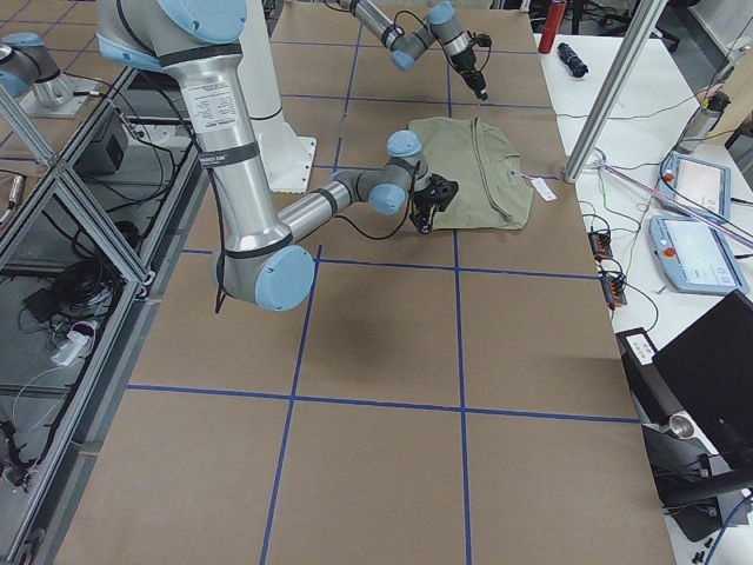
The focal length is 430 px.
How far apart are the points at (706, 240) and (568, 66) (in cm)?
106.3
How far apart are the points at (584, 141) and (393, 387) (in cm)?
92.8
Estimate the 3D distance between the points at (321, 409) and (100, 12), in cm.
83.1
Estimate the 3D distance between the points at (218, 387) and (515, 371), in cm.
71.7
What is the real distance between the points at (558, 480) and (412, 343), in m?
0.43
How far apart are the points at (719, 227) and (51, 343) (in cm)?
259.4
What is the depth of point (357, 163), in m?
1.49
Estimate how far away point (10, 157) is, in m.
1.53
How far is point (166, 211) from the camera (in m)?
2.33
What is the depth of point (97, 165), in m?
2.44
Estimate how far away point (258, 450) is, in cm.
95.5
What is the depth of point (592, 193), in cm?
155.9
